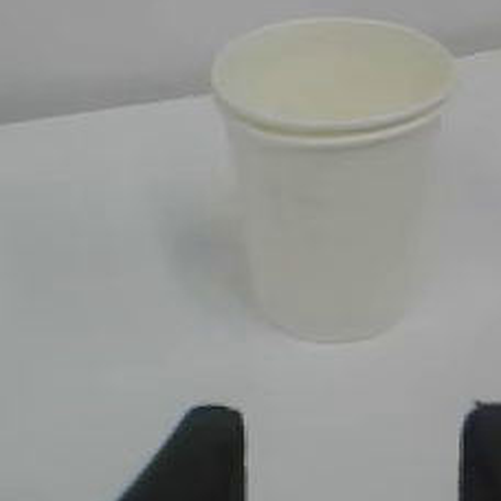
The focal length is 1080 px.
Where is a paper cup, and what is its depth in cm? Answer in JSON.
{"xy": [330, 181], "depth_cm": 30.5}
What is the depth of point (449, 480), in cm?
29.8
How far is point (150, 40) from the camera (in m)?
0.50
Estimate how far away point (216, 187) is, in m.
0.43
